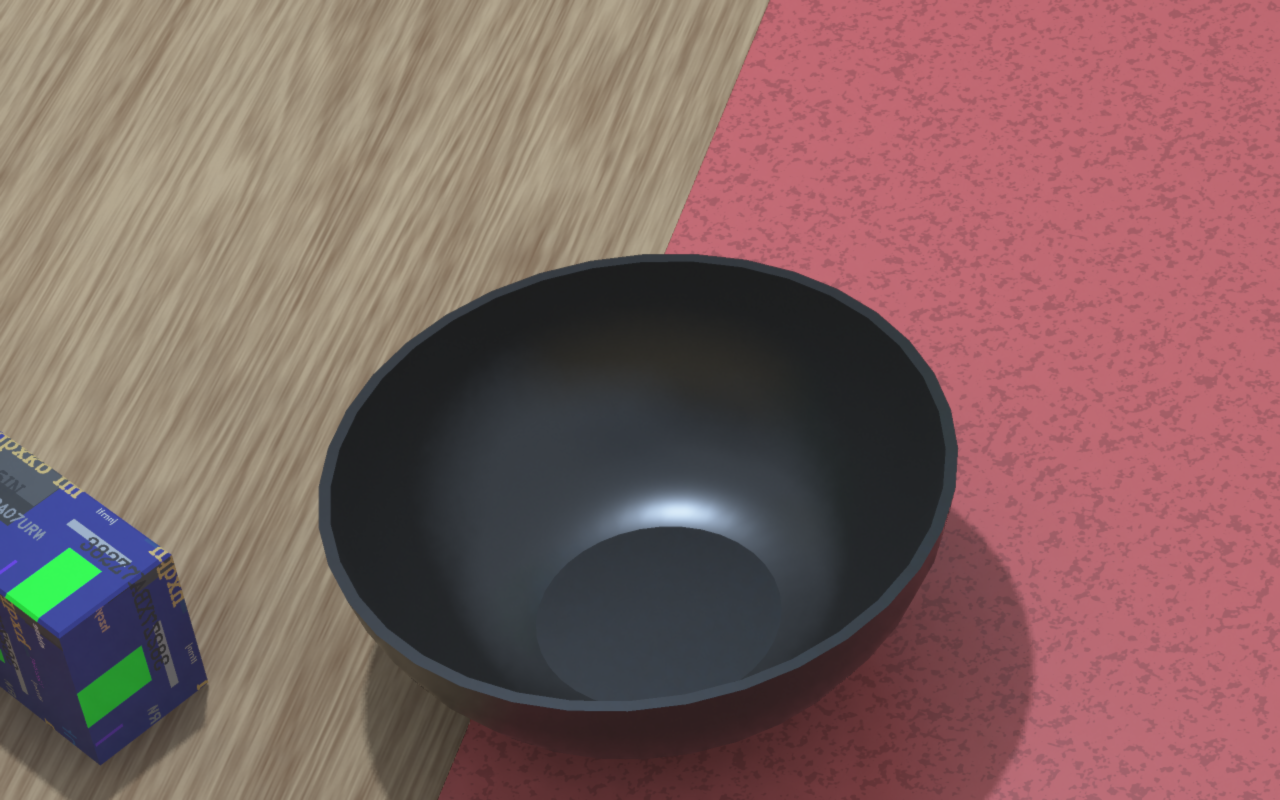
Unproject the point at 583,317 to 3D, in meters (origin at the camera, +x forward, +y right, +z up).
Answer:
(0.927, -0.015, 0.021)

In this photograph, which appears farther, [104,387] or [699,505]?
[104,387]

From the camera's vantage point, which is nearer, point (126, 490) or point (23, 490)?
point (23, 490)

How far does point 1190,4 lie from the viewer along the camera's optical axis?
106.3 centimetres

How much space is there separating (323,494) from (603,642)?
0.082 metres

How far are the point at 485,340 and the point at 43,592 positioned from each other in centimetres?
13.2

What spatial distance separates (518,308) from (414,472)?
50 mm

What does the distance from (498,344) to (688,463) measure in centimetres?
5.9

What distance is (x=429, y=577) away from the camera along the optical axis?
2.952 ft

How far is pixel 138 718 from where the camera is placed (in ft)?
2.930

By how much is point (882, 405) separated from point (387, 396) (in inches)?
4.89

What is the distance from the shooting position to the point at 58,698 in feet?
2.902

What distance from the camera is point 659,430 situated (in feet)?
3.061

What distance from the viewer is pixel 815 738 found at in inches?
34.39

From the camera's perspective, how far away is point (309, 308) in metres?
1.007

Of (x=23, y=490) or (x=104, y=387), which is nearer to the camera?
(x=23, y=490)

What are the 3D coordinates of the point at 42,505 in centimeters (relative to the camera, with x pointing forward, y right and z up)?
(89.1, -14.8, -2.6)

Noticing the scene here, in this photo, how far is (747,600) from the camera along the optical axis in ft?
2.962

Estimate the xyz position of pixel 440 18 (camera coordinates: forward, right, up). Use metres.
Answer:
(1.097, -0.061, 0.117)

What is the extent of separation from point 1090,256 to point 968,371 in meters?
0.056

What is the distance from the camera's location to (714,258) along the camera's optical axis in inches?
36.14
